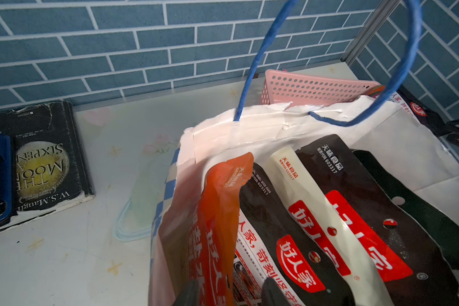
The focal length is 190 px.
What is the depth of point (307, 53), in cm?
59.9
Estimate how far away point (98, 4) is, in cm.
31.4
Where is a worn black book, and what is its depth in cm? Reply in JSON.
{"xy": [52, 184], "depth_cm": 34.0}
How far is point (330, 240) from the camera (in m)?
0.17
